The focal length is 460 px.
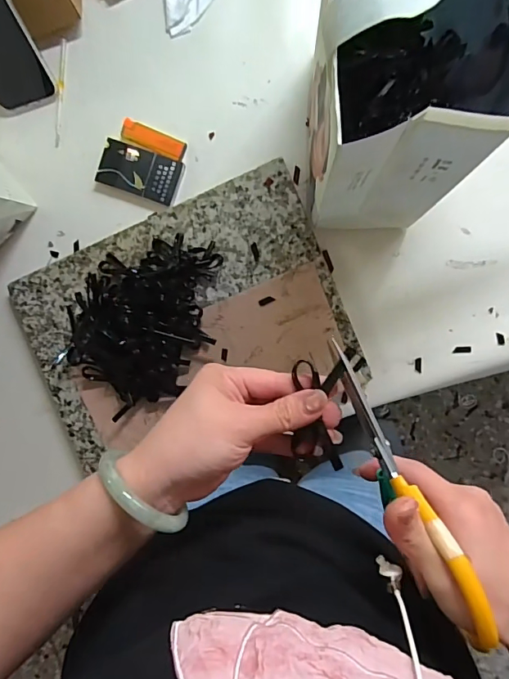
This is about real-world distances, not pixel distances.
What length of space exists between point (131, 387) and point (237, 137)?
0.327m

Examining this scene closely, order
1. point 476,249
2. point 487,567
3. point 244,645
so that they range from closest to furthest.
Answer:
point 244,645
point 487,567
point 476,249

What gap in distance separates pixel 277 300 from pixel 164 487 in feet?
0.998

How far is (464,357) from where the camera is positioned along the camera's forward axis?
53.3 centimetres

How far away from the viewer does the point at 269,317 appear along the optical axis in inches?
21.24

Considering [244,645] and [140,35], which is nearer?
[244,645]

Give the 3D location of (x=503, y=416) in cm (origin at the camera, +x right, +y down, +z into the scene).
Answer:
(66.1, 20.5, 121.3)

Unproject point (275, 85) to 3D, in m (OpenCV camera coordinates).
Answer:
(0.025, -0.301, 0.541)

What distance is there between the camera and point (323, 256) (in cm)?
54.2

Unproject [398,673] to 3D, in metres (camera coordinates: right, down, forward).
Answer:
(0.064, 0.147, 0.201)

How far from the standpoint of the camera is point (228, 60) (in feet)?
1.785

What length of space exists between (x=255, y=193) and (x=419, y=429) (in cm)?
93.3

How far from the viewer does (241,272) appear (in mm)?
540

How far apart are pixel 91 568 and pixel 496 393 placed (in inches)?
46.91

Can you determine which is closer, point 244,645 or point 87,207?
point 244,645

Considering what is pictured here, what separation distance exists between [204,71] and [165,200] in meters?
0.159

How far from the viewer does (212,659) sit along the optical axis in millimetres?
187

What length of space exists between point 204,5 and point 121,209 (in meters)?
0.258

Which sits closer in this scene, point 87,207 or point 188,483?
point 188,483

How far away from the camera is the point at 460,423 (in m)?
1.226

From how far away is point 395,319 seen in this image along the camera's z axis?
1.802 feet

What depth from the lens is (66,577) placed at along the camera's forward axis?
10.90 inches

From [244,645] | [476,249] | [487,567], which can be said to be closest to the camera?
[244,645]
